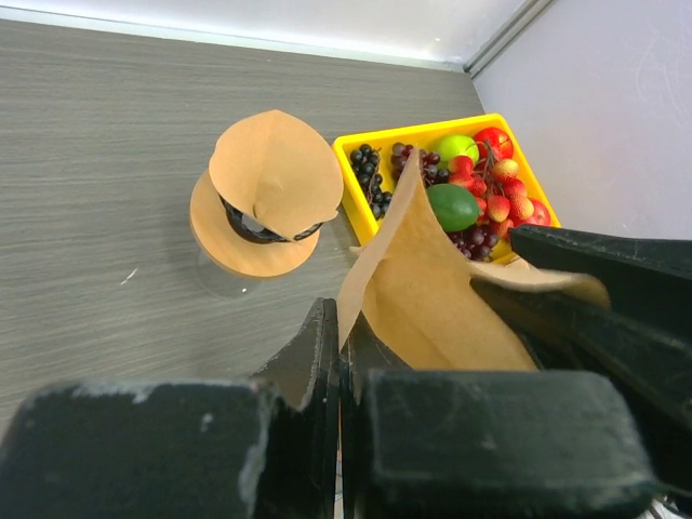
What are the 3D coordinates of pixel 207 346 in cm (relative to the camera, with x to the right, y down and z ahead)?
(-15.4, 9.4, 46.7)

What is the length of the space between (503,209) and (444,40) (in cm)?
39.3

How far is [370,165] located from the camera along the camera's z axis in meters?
0.583

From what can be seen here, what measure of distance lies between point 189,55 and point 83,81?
0.471 ft

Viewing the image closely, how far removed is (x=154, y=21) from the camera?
574mm

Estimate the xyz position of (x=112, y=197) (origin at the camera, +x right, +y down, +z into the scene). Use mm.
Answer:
(-263, -72, 474)

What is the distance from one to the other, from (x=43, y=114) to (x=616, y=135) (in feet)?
2.645

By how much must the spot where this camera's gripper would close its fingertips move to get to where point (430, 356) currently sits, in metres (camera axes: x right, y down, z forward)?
(0.034, 0.017, 0.008)

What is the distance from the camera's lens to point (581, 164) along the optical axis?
73.6 cm

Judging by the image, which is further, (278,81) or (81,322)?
(278,81)

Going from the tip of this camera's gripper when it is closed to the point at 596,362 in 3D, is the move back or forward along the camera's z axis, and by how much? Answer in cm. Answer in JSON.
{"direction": "back", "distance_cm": 2.6}

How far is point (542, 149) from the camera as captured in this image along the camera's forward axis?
79.5cm

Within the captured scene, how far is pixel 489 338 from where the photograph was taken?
156mm

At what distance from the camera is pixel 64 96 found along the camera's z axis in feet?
1.598

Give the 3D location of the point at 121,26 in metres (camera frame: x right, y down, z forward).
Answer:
(-0.296, -0.309, 0.552)

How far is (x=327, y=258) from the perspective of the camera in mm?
572

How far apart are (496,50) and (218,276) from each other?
0.709 meters

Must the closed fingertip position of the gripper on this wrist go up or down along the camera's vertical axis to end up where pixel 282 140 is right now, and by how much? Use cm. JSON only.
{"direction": "up", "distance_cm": 12.0}

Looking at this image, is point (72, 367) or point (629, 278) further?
point (72, 367)

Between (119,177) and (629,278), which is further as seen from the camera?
(119,177)

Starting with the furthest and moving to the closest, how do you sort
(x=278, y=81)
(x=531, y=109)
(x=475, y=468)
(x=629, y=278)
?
(x=531, y=109) → (x=278, y=81) → (x=629, y=278) → (x=475, y=468)

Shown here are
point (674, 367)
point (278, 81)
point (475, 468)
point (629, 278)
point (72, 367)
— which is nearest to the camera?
point (475, 468)

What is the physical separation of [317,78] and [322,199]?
413 mm

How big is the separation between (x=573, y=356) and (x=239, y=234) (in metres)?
0.292

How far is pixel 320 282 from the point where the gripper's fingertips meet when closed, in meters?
0.408

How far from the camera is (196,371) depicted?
45.4cm

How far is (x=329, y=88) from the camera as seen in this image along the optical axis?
677mm
